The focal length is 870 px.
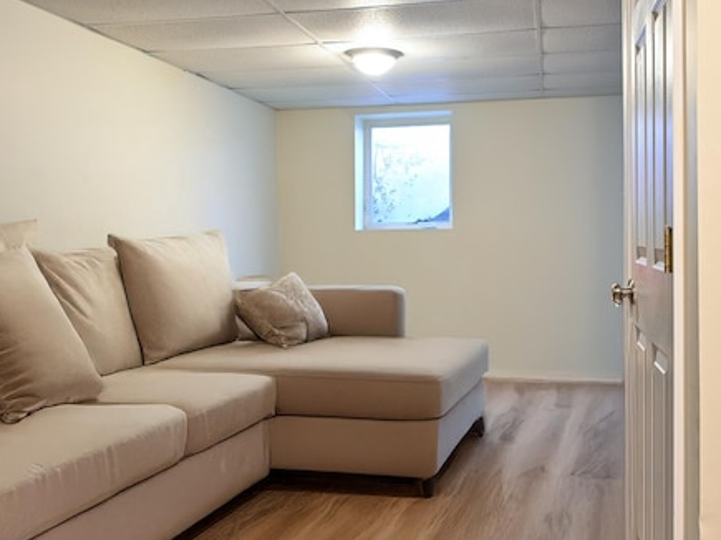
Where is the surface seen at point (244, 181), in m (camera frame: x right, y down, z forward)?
(-0.73, -0.56, 5.50)

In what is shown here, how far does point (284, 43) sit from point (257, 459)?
200 cm

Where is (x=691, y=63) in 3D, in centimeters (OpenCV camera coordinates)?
(45, -28, 118)

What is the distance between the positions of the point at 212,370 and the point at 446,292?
278 centimetres

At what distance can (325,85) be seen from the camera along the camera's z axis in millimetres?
5137

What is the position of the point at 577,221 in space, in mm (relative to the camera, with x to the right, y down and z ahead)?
(1389, -313, 5540)

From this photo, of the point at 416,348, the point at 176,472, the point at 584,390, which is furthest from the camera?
the point at 584,390

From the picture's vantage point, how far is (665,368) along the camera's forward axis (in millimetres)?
1477

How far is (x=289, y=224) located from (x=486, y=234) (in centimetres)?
138

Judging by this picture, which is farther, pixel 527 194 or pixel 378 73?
pixel 527 194

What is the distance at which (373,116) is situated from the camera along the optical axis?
19.6ft

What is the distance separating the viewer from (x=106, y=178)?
3.94 m

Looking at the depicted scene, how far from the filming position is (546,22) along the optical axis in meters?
3.72

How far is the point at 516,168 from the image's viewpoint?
5.64m

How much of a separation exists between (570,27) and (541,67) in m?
0.82

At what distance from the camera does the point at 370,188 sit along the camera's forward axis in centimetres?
612

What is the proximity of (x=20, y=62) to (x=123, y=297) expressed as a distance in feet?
3.22

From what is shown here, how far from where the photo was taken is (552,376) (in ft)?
18.5

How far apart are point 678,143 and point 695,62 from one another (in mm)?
130

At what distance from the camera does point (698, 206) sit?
116cm

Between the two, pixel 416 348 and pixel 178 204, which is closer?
pixel 416 348

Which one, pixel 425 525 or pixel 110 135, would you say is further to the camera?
pixel 110 135

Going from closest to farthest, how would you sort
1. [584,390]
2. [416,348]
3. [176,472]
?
[176,472] → [416,348] → [584,390]
